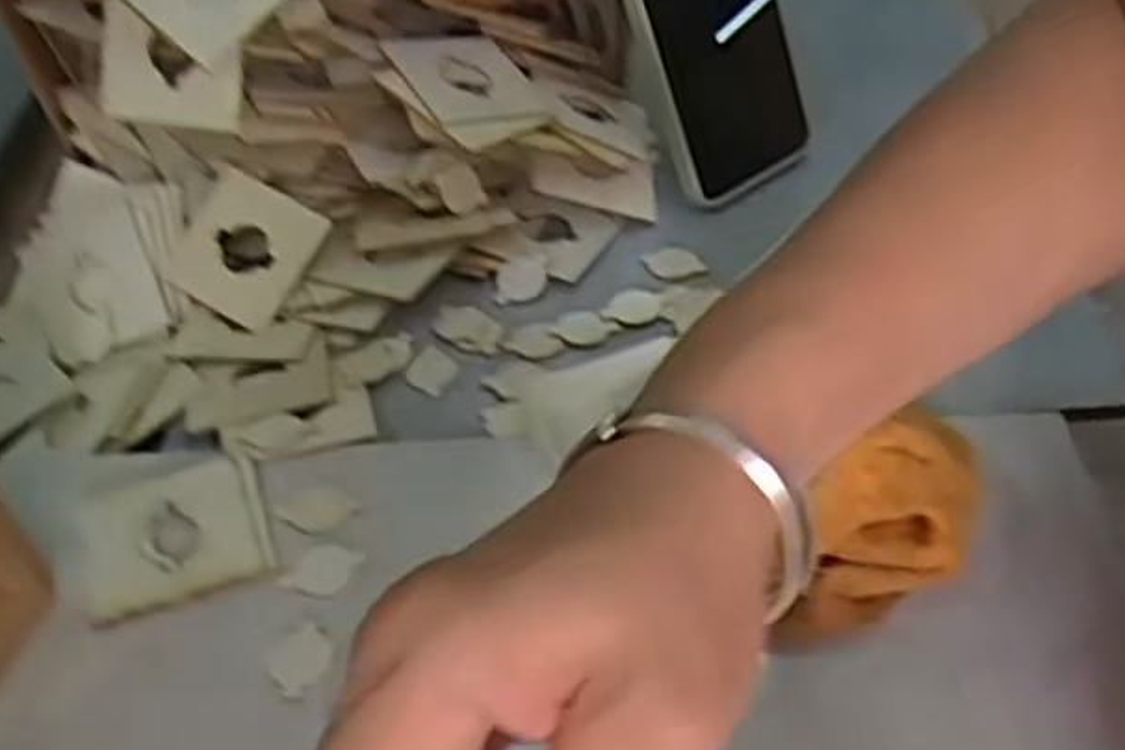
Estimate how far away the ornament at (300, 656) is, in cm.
37.9
